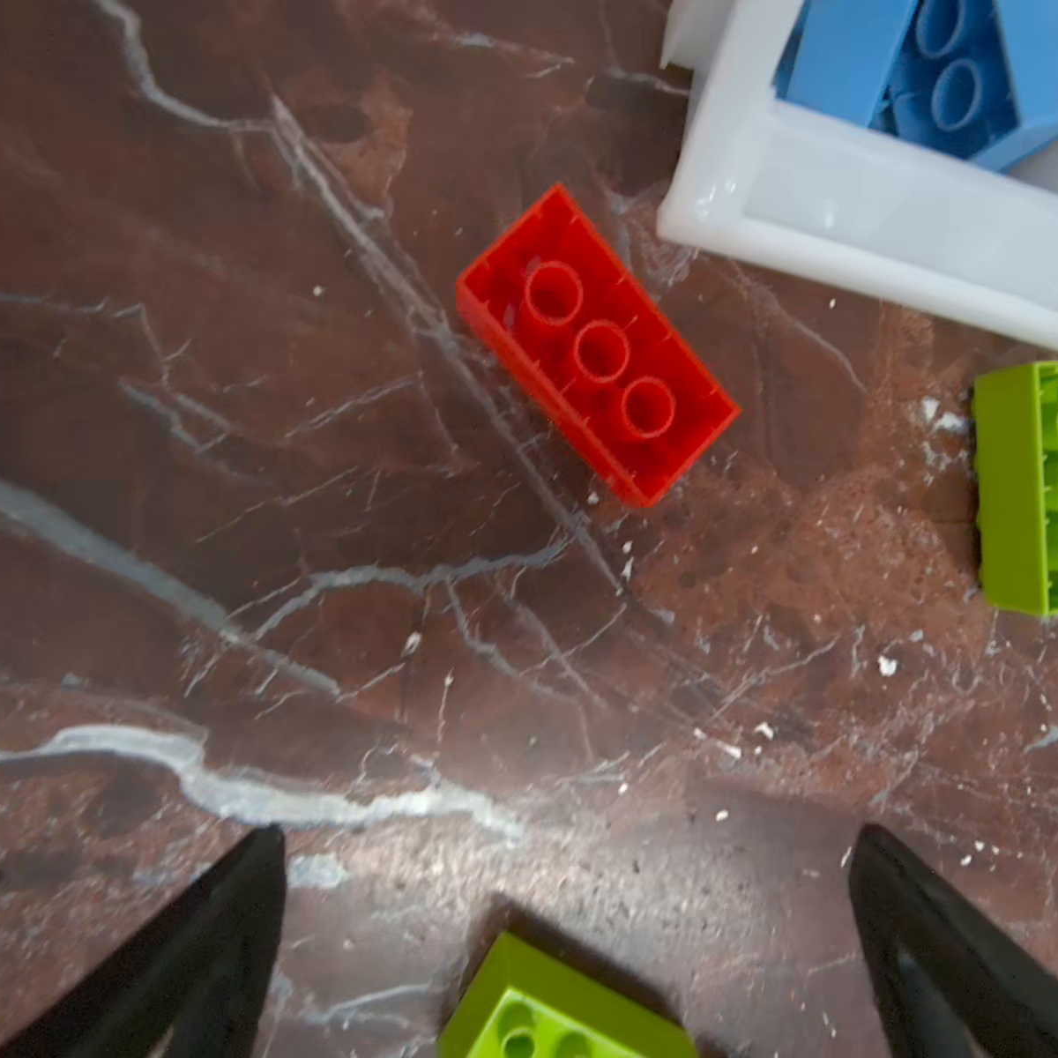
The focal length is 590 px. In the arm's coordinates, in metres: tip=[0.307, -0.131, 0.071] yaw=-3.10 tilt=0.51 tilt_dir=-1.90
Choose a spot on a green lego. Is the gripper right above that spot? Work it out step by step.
Green lego: at (565, 1008)
Going straight down, the gripper lands at: (510, 735)
Gap right in the image: about 0.012 m
Gap up in the image: about -0.059 m
Image right, in the arm's axes = (cos(yaw), sin(yaw)) = (cos(-3.10), sin(-3.10)) = (-0.999, -0.042)
Image up, in the arm's axes = (-sin(yaw), cos(yaw)) = (0.042, -0.999)
Move = gap right * image right + gap up * image up = 0.012 * (-0.999, -0.042) + (-0.059) * (0.042, -0.999) = (-0.014, 0.058) m
New position = tip + move = (0.307, -0.131) + (-0.014, 0.058) = (0.293, -0.073) m
Length of the move = sqrt((-0.014)^2 + 0.058^2) = 0.060 m
Lined up (within 0.02 m)? 0.060 >= 0.02, so no
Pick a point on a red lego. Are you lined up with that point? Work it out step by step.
Red lego: at (598, 349)
Going straight down, the gripper lands at: (510, 735)
Gap right in the image: about 0.018 m
Gap up in the image: about 0.089 m
Image right, in the arm's axes = (cos(yaw), sin(yaw)) = (cos(-3.10), sin(-3.10)) = (-0.999, -0.042)
Image up, in the arm's axes = (-sin(yaw), cos(yaw)) = (0.042, -0.999)
Move = gap right * image right + gap up * image up = 0.018 * (-0.999, -0.042) + 0.089 * (0.042, -0.999) = (-0.014, -0.090) m
New position = tip + move = (0.307, -0.131) + (-0.014, -0.090) = (0.293, -0.221) m
Length of the move = sqrt((-0.014)^2 + (-0.090)^2) = 0.091 m
Lined up (within 0.02 m)? 0.091 >= 0.02, so no
